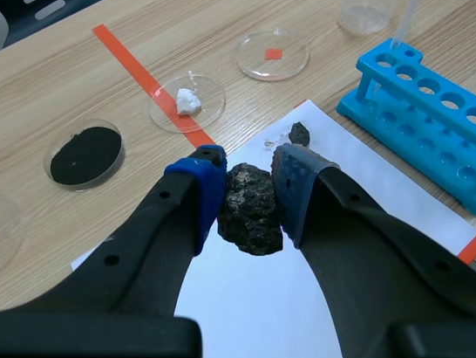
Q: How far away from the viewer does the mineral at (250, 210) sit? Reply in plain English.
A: Looks like 0.136 m.
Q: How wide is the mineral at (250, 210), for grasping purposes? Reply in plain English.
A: Somewhere near 0.022 m.
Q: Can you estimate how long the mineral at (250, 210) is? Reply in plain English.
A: Around 0.038 m, longest side.
